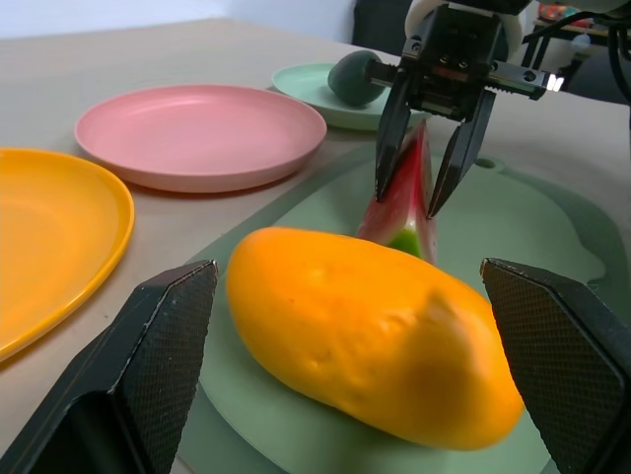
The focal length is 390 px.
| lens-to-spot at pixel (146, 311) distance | 2.7 in |
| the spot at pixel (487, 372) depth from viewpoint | 4.0 in |
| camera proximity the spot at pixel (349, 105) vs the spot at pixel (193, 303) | the spot at pixel (193, 303) |
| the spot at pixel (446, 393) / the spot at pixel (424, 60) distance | 6.7 in |
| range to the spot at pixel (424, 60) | 8.0 in |
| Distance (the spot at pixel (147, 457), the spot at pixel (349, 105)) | 15.8 in |
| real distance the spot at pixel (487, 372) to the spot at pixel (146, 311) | 3.3 in |
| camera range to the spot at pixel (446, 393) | 4.0 in |
